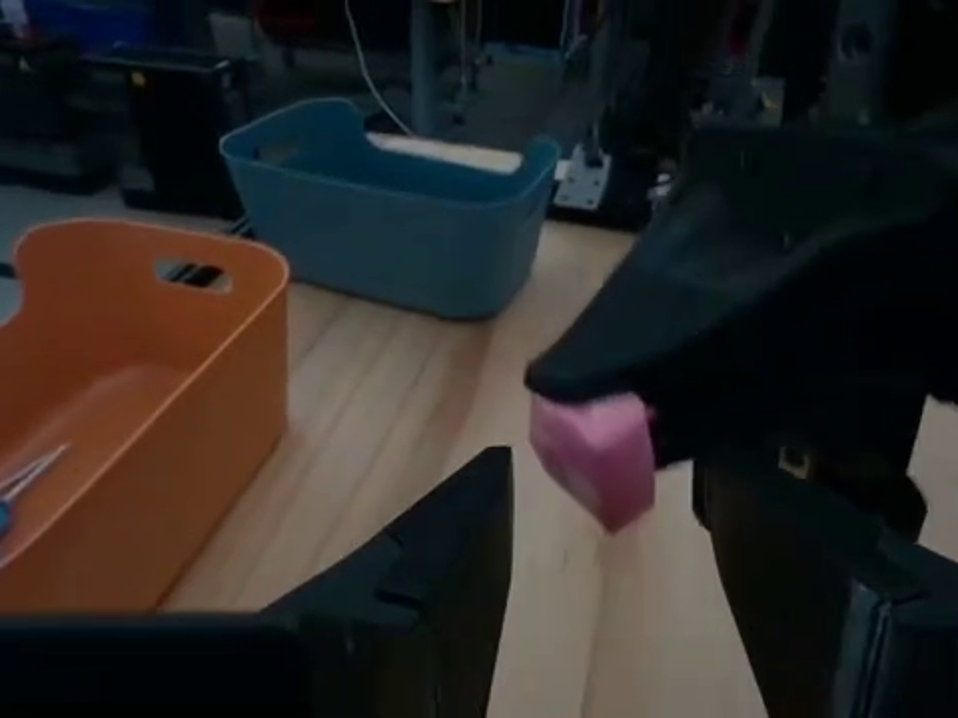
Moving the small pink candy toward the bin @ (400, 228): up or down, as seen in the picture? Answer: up
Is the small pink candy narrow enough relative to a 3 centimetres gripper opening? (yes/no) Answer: Yes
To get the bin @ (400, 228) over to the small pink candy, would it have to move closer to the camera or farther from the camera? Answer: closer
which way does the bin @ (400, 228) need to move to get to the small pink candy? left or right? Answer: right
